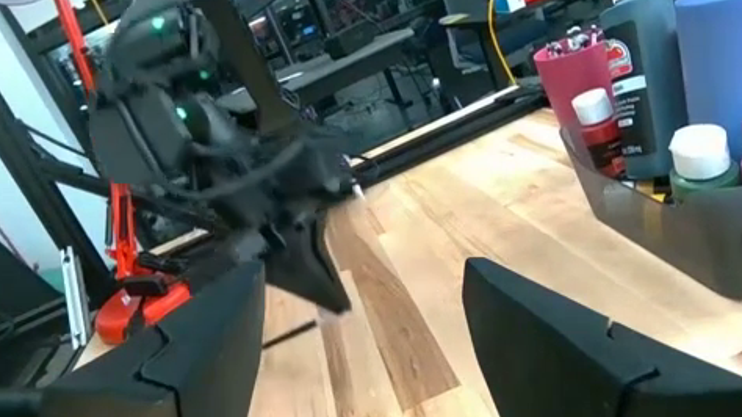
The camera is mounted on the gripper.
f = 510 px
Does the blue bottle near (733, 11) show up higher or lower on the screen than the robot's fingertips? Higher.
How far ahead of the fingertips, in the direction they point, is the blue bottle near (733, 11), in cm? Around 19.8 centimetres.
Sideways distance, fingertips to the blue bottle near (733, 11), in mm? Right 212 millimetres.
